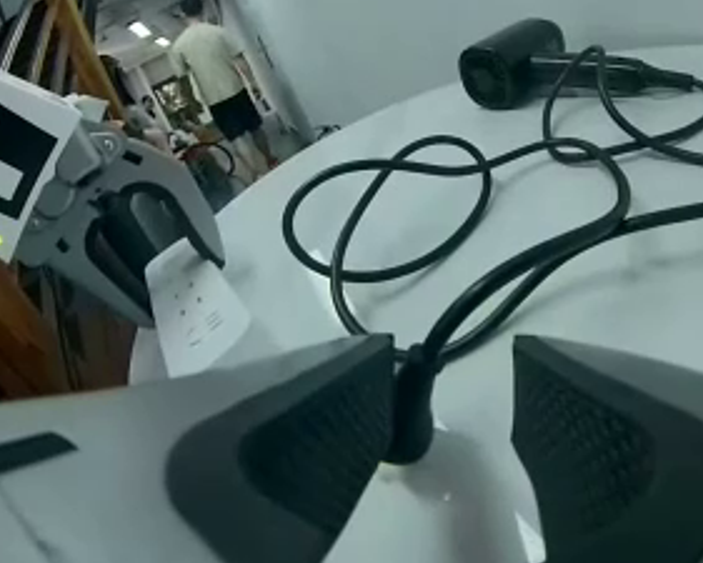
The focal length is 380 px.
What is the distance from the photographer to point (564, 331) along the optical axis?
0.149m

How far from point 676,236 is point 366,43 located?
117.3cm

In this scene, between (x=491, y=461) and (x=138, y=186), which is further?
(x=138, y=186)

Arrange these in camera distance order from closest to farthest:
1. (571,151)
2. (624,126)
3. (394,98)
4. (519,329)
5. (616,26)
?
1. (519,329)
2. (624,126)
3. (571,151)
4. (616,26)
5. (394,98)

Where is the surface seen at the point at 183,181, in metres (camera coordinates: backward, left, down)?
(-0.261, 0.120, -0.064)

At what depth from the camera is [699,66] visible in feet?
0.667

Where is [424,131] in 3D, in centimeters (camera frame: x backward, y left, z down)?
(-38.2, -7.6, -16.0)

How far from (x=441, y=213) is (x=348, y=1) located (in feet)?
3.507

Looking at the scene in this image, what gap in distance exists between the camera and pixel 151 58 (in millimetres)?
4086

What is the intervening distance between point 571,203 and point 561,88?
0.535 ft

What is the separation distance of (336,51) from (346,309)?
1471 millimetres

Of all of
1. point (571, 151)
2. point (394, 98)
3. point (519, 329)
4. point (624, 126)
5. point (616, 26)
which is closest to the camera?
point (519, 329)

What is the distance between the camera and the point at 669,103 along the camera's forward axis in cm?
19.6

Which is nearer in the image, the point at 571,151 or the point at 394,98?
the point at 571,151

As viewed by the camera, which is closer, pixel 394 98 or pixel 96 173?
pixel 96 173

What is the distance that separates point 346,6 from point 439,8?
1.809 ft

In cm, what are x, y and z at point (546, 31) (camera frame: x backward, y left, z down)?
(-30.3, -20.4, -25.9)

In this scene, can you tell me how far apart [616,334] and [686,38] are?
14.72 inches

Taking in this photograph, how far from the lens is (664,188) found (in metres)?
0.157

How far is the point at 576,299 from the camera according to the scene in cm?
15.1

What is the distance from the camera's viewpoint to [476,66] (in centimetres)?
31.3

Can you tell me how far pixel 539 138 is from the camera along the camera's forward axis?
26.3 cm

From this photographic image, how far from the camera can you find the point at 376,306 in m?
0.228
